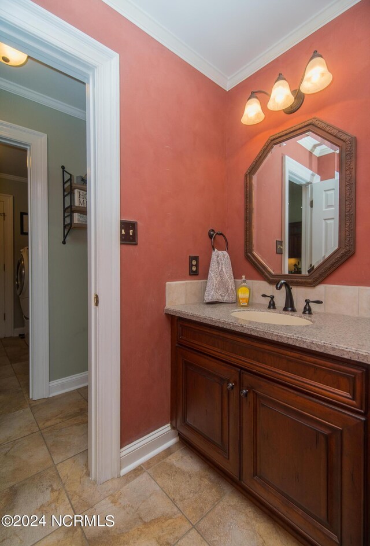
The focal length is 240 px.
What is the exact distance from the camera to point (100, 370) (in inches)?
47.3

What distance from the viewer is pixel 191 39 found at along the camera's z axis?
1.49 meters

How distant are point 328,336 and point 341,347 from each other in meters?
0.09

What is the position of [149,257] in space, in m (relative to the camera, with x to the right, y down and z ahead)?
(-0.21, -0.09, 1.40)

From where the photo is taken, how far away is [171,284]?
151cm

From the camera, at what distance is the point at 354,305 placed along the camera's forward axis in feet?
4.03

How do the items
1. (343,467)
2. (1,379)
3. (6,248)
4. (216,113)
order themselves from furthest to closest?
(6,248), (1,379), (216,113), (343,467)

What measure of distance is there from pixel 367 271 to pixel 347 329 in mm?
432

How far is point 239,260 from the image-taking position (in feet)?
5.83

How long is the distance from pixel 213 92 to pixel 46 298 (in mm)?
2119

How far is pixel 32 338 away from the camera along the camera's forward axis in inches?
78.5

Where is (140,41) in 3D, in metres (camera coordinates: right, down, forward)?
(-0.25, -1.32, 1.35)

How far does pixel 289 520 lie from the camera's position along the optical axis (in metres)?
0.91

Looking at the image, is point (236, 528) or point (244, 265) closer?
point (236, 528)

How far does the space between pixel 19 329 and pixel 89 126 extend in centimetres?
387

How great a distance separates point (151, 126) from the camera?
1396 millimetres

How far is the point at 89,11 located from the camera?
3.81 ft

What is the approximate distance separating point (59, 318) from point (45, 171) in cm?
129

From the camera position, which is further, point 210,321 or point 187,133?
point 187,133

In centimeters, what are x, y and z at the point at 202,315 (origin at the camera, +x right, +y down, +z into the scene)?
(9, 22, 122)

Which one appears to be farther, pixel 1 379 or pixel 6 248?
pixel 6 248

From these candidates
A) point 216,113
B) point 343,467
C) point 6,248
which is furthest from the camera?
point 6,248

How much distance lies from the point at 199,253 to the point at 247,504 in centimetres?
137
